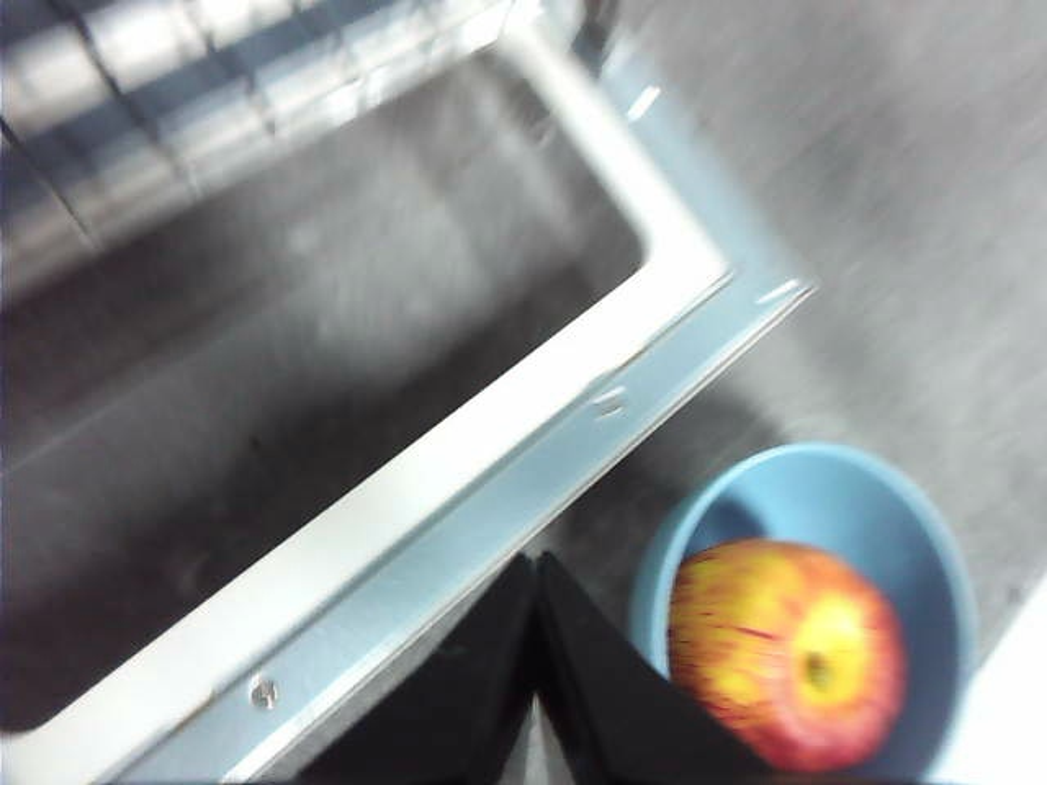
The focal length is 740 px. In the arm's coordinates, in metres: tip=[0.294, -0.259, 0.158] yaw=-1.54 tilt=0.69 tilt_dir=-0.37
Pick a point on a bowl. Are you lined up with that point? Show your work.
Bowl: pixel (851, 493)
Where the gripper would land if lowered straight down: (440, 584)
Offset right in the image: about 0.144 m
Offset up in the image: about 0.031 m
Image right, in the arm's axes = (cos(yaw), sin(yaw)) = (cos(-1.54), sin(-1.54)) = (0.031, -1.000)
Image up, in the arm's axes = (-sin(yaw), cos(yaw)) = (1.000, 0.031)
Move = offset right * image right + offset up * image up = 0.144 * (0.031, -1.000) + 0.031 * (1.000, 0.031) = (0.035, -0.143) m
Target = tip + move = (0.294, -0.259) + (0.035, -0.143) = (0.329, -0.402) m
Length of the move = sqrt(0.035^2 + (-0.143)^2) = 0.147 m
Lined up (within 0.02 m)? 0.147 >= 0.02, so no
